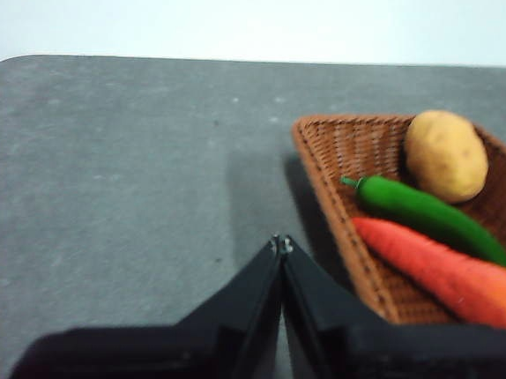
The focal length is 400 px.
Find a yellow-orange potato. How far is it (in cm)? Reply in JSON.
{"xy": [446, 156], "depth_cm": 34.3}
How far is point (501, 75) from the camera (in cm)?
78.8
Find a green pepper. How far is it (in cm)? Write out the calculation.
Location: (426, 217)
Edge pixels: (340, 180), (503, 246)
Span in pixels = √((503 - 340)² + (246 - 180)²) = 176 px
True span ≈ 13.5 cm
Depth = focal length · true span / span in pixels = 400 · 13.5 / 176 = 30.7 cm
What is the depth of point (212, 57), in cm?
72.8
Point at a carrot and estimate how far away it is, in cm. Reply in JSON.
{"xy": [451, 277], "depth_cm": 24.9}
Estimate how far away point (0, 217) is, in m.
0.324
